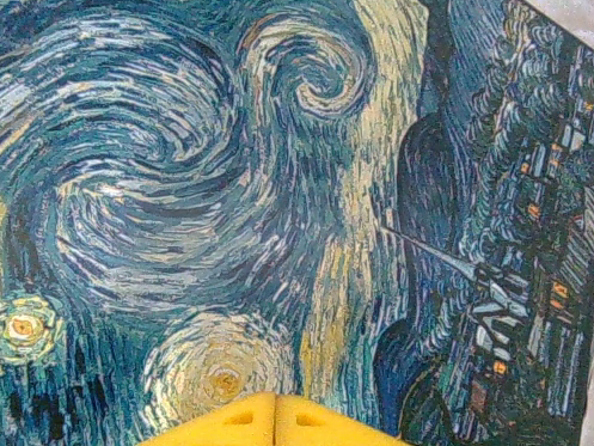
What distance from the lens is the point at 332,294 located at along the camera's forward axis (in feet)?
0.35

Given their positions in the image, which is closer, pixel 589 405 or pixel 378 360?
pixel 378 360

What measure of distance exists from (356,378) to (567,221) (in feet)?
0.26

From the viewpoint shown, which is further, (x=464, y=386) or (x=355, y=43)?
(x=355, y=43)

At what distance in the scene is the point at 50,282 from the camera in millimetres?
94

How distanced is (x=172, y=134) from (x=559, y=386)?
0.11 metres

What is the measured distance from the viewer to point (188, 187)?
0.11 meters

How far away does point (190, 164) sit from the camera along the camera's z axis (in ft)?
0.37

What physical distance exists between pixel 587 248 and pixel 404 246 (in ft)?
0.19

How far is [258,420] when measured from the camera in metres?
0.08

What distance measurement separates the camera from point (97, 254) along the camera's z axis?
9.9 centimetres

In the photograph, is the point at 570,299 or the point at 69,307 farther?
the point at 570,299

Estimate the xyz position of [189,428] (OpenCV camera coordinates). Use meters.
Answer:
(-0.017, 0.033, 0.074)

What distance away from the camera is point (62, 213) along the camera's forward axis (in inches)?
3.91

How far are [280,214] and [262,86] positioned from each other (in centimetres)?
3.2

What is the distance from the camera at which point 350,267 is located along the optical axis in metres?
0.11

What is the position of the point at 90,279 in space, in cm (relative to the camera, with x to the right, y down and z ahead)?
(-4.4, 1.2, 9.7)
